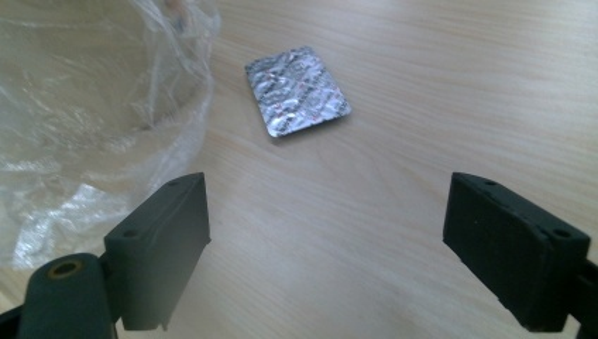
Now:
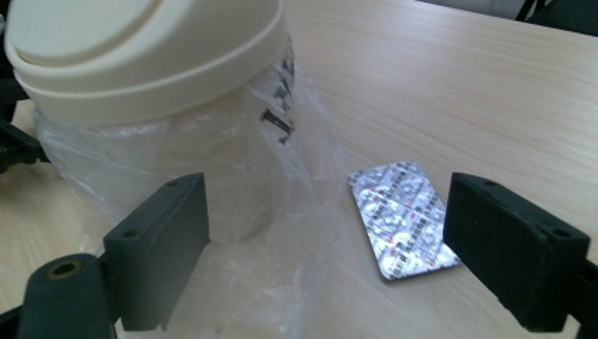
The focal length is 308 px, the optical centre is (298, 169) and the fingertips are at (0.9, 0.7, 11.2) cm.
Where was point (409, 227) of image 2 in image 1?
[296, 95]
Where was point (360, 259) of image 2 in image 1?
[252, 128]
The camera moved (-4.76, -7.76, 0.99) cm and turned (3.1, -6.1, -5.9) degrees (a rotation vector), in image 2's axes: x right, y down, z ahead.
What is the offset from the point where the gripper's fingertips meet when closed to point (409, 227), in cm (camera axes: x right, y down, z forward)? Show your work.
In image 1: (296, 95)
Lens distortion: small
Without the rotation = (296, 95) rotated by (-3.1, 6.1, 5.9) degrees = (335, 114)
Shift in y = 114 − 227 = -113 px
Pixels from centre = 114 − 169 = -55 px
Depth = (focal length × move down − pixels from centre × move ahead) ÷ shift = (308 × (-7.76) − (-55) × 0.99) ÷ (-113) = (-2390.08 − (-54.45)) ÷ (-113) = -2335.63 ÷ (-113) = 20.7 cm
Right of the camera = (x − centre x) × depth ÷ focal length = (409 − 298) × 20.7 ÷ 308 = 7.5 cm
Down from the camera = (y − centre y) × depth ÷ focal length = (227 − 169) × 20.7 ÷ 308 = 3.9 cm
From the fingertips = (right, down, depth) − fingertips = (7.5, 3.9, 20.7) − (0.9, 0.7, 11.2) = (6.6, 3.2, 9.5) cm
Between the fingers? no
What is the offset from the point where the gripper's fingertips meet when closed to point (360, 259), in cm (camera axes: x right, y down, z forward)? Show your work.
In image 1: (252, 128)
Lens distortion: small
Without the rotation = (252, 128) rotated by (-3.1, 6.1, 5.9) degrees = (289, 142)
Shift in y = 142 − 259 = -117 px
Pixels from centre = 142 − 169 = -27 px
Depth = (focal length × move down − pixels from centre × move ahead) ÷ shift = (308 × (-7.76) − (-27) × 0.99) ÷ (-117) = (-2390.08 − (-26.73)) ÷ (-117) = -2363.35 ÷ (-117) = 20.2 cm
Right of the camera = (x − centre x) × depth ÷ focal length = (360 − 298) × 20.2 ÷ 308 = 4.1 cm
Down from the camera = (y − centre y) × depth ÷ focal length = (259 − 169) × 20.2 ÷ 308 = 5.9 cm
From the fingertips = (right, down, depth) − fingertips = (4.1, 5.9, 20.2) − (0.9, 0.7, 11.2) = (3.2, 5.2, 9.0) cm
Between the fingers? no
